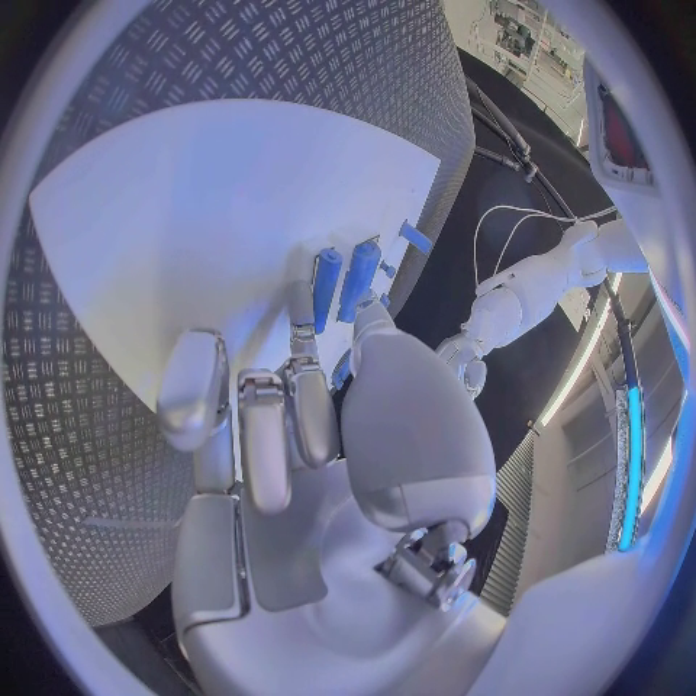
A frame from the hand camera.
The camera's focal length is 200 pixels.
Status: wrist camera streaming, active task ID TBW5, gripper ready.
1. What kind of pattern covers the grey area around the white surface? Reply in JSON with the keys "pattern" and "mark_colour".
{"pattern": "groups of short parallel dashes in alternating directions", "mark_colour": "light grey"}
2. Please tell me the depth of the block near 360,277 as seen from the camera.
15 cm
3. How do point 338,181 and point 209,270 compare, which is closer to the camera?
point 209,270
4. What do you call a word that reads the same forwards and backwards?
A palindrome
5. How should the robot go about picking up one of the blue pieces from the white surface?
Close the fingertips gently around one blue piece and lift it straight up, without knocking the others beside it.
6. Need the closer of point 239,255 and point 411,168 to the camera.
point 239,255
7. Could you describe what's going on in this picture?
A silvery robotic hand reaches over a white surface where several blue pieces are gathered. The surface sits on a dark floor or platform with a raised tread pattern, and a white robot arm with thin cables is visible to the right. A bright cyan light strip glows near the right edge of the view.
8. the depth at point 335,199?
11 cm
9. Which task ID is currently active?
The active task ID is TBW5.
